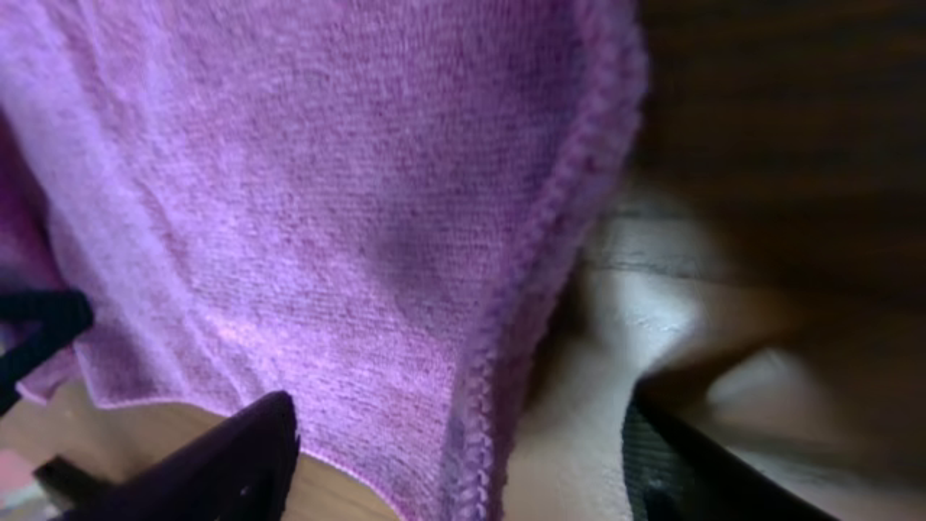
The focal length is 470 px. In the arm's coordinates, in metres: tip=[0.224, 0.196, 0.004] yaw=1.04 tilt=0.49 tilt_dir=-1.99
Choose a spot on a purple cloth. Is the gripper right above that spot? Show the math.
Purple cloth: pixel (323, 171)
Going straight down, the gripper lands at: (469, 414)
Offset right in the picture ≈ -0.044 m
Offset up in the picture ≈ 0.044 m
Picture right, in the arm's axes = (cos(yaw), sin(yaw)) = (cos(1.04), sin(1.04)) = (0.506, 0.862)
Picture up, in the arm's axes = (-sin(yaw), cos(yaw)) = (-0.862, 0.506)
Move = offset right × picture right + offset up × picture up = -0.044 × (0.506, 0.862) + 0.044 × (-0.862, 0.506) = (-0.060, -0.016) m
Target = tip + move = (0.224, 0.196) + (-0.060, -0.016) = (0.164, 0.180) m
Distance to move = √((-0.060)² + (-0.016)²) = 0.062 m
Lined up (within 0.02 m)? 0.062 ≥ 0.02, so no
